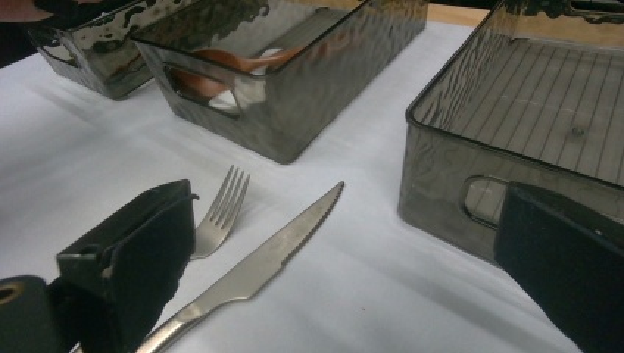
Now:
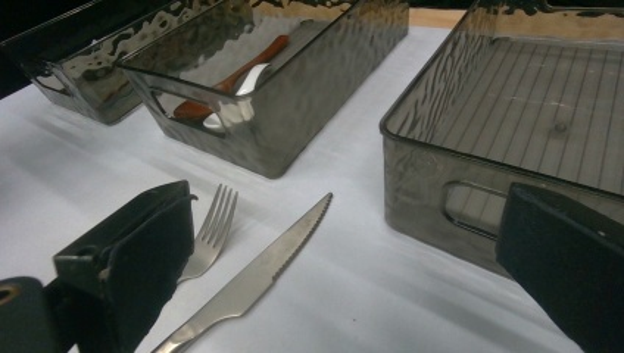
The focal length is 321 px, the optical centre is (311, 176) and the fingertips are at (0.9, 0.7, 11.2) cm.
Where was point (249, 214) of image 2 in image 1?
[258, 198]
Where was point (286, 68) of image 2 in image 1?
[306, 51]
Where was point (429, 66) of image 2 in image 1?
[455, 58]
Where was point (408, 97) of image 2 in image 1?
[434, 87]
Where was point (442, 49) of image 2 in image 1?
[469, 42]
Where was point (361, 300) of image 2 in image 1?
[371, 290]
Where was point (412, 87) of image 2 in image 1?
[439, 77]
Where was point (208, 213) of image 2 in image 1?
[217, 194]
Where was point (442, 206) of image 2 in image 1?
[461, 200]
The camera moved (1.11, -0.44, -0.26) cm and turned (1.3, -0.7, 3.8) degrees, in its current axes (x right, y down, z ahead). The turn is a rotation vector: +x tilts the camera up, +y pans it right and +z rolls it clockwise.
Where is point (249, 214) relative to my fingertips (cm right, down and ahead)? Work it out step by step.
In image 1: (258, 198)
Lens distortion: small
With the camera's turn undone = (258, 198) rotated by (-1.3, 0.7, -3.8) degrees = (264, 209)
Parallax in x = 264 - 249 = 15 px
Pixels from centre = 264 - 311 = -47 px
Depth = (focal length · move right - pixels from centre · move ahead) / parallax = (321 · 1.11 - (-47) · (-0.26)) / 15 = (356.31 - 12.22) / 15 = 344.09 / 15 = 22.9 cm
Right of the camera = (x - centre x) · depth / focal length = (249 - 311) · 22.9 / 321 = -4.4 cm
Down from the camera = (y - centre y) · depth / focal length = (214 - 176) · 22.9 / 321 = 2.7 cm
From the fingertips = (right, down, depth) - fingertips = (-4.4, 2.7, 22.9) - (0.9, 0.7, 11.2) = (-5.3, 2.0, 11.7) cm
If I closed now, would that point be between the fingertips? no
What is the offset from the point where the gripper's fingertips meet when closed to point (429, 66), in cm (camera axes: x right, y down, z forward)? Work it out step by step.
In image 1: (455, 58)
Lens distortion: small
With the camera's turn undone = (455, 58) rotated by (-1.3, 0.7, -3.8) degrees = (451, 56)
Parallax in x = 451 - 429 = 22 px
Pixels from centre = 451 - 311 = 140 px
Depth = (focal length · move right - pixels from centre · move ahead) / parallax = (321 · 1.11 - 140 · (-0.26)) / 22 = (356.31 - (-36.4)) / 22 = 392.71 / 22 = 17.9 cm
Right of the camera = (x - centre x) · depth / focal length = (429 - 311) · 17.9 / 321 = 6.6 cm
Down from the camera = (y - centre y) · depth / focal length = (66 - 176) · 17.9 / 321 = -6.1 cm
From the fingertips = (right, down, depth) - fingertips = (6.6, -6.1, 17.9) - (0.9, 0.7, 11.2) = (5.7, -6.8, 6.7) cm
If I closed now, would that point be between the fingertips? no
